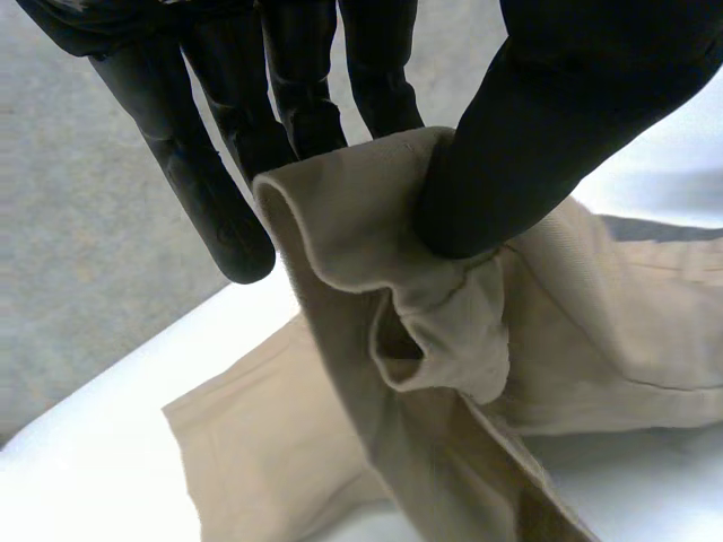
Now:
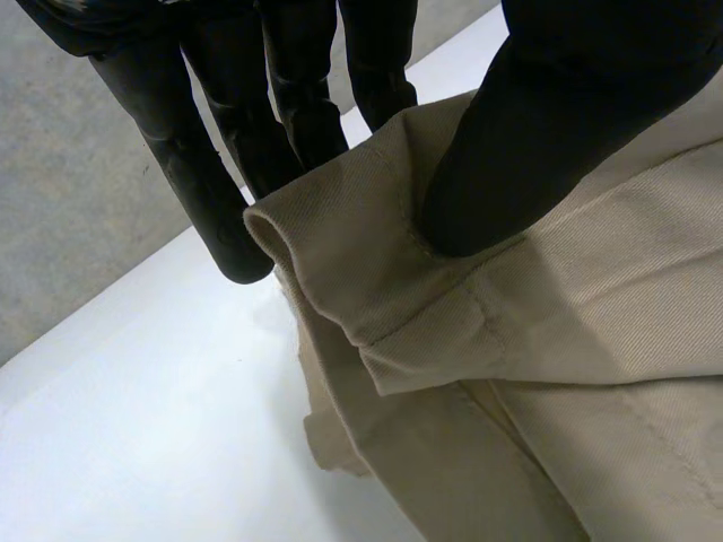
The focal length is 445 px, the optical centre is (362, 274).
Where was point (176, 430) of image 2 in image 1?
[177, 487]
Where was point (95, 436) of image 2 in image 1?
[106, 492]
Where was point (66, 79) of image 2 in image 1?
[105, 187]
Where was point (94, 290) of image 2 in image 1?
[108, 362]
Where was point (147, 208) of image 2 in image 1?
[161, 290]
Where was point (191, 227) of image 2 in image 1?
[198, 307]
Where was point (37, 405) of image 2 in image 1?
[54, 466]
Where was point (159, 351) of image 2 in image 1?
[165, 419]
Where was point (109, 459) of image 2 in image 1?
[118, 511]
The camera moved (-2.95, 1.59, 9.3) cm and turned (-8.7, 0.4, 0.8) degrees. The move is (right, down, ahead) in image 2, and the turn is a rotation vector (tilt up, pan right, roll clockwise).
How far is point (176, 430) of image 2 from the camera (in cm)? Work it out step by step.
Match in image 1: (177, 487)
Lens distortion: small
Corrected for the turn = (177, 487) rotated by (8.7, -0.4, -0.8) degrees = (187, 412)
Shift in y = 412 − 430 = -18 px
Pixels from centre = 412 − 274 = 138 px
Depth = (focal length × move down − pixels from centre × move ahead) ÷ shift = (445 × 1.59 − 138 × 9.3) ÷ (-18) = (707.55 − 1283.4) ÷ (-18) = -575.85 ÷ (-18) = 32.0 cm
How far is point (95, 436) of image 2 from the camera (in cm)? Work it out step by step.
Match in image 1: (106, 492)
Lens distortion: small
Corrected for the turn = (106, 492) rotated by (8.7, -0.4, -0.8) degrees = (120, 417)
Shift in x = 120 − 95 = 25 px
Pixels from centre = 120 − 362 = -242 px
Depth = (focal length × move right − pixels from centre × move ahead) ÷ shift = (445 × (-2.95) − (-242) × 9.3) ÷ 25 = (-1312.75 − (-2250.6)) ÷ 25 = 937.85 ÷ 25 = 37.5 cm
